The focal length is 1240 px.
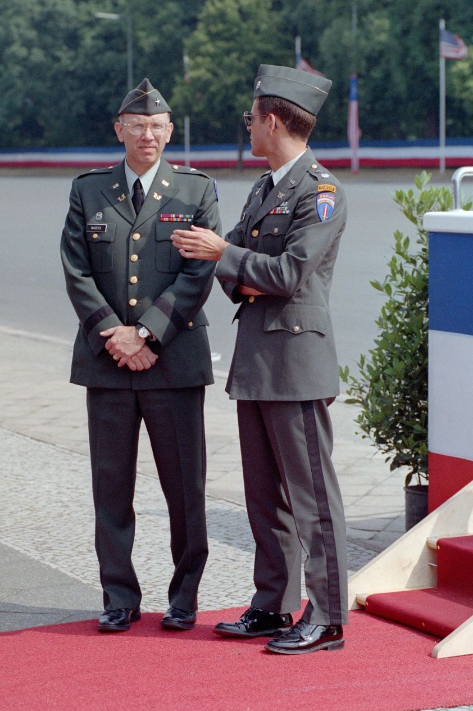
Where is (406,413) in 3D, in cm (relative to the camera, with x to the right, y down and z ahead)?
(76, 26, 551)

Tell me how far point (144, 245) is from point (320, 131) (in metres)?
61.6

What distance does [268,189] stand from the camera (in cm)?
422

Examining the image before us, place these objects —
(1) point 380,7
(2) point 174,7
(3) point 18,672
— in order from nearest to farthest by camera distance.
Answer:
(3) point 18,672 → (1) point 380,7 → (2) point 174,7

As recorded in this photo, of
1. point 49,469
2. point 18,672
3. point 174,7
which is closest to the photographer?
point 18,672

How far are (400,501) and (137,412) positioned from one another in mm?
2442

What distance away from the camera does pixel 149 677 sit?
3843mm

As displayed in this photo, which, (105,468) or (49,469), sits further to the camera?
(49,469)

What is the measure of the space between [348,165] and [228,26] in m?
14.1

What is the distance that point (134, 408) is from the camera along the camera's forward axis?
4.45m

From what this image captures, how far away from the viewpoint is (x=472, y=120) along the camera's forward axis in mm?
57519

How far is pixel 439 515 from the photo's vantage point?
474 cm

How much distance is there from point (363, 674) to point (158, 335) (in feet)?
4.32

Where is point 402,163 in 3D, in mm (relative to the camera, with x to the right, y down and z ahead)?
(7153, -8253, 53153)

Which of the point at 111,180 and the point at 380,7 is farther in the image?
the point at 380,7

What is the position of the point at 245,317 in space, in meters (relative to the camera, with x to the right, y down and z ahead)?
(0.03, -0.13, 4.22)

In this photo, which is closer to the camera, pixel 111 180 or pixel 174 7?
pixel 111 180

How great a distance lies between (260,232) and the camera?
13.7 feet

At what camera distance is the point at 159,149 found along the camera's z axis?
449cm

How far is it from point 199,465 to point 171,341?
47cm

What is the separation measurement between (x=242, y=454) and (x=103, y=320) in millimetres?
678

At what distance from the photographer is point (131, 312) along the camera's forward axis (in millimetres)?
4403

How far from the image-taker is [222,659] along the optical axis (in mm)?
4043
